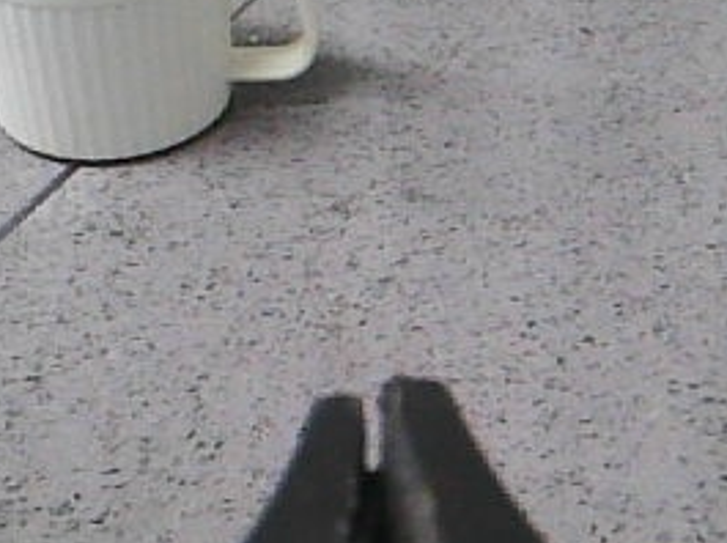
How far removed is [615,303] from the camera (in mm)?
353

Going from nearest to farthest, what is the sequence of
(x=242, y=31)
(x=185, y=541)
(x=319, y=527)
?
(x=319, y=527)
(x=185, y=541)
(x=242, y=31)

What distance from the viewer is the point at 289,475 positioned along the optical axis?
0.326 feet

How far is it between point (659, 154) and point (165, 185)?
0.15 m

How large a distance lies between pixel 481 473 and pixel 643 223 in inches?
11.48

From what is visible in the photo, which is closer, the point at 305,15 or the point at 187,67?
the point at 187,67

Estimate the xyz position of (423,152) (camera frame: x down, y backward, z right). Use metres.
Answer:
(-0.036, -0.410, 0.018)

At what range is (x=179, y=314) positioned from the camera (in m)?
0.35

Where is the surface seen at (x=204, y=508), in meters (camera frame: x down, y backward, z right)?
(0.051, -0.301, -0.034)

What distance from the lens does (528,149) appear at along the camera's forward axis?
410 mm

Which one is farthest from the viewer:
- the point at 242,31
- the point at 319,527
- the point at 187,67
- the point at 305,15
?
the point at 242,31

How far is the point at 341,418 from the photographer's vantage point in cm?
11.0

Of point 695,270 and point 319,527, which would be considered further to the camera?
point 695,270

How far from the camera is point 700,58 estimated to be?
1.475 ft

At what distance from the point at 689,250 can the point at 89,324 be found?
0.16 meters

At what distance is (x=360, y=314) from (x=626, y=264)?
0.07 meters

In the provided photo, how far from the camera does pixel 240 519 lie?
299 mm

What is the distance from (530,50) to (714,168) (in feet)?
0.28

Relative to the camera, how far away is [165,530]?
0.974 feet

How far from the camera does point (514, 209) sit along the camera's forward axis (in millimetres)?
385

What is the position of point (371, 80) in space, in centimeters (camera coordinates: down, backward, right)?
(-6.3, -44.4, 0.3)

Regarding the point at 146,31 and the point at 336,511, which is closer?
the point at 336,511

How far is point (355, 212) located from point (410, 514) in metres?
0.29
